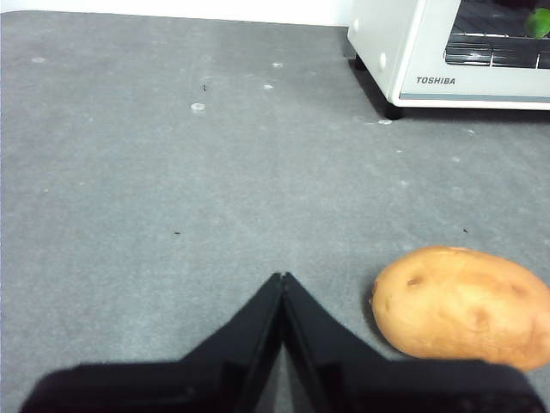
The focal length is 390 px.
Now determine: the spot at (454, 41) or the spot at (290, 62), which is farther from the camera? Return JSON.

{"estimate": "spot at (290, 62)"}

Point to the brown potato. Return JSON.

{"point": [464, 303]}

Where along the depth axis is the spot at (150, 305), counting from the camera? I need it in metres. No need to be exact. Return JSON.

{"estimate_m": 0.23}

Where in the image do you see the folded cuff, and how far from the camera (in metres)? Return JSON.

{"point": null, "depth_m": null}

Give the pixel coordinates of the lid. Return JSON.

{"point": null}

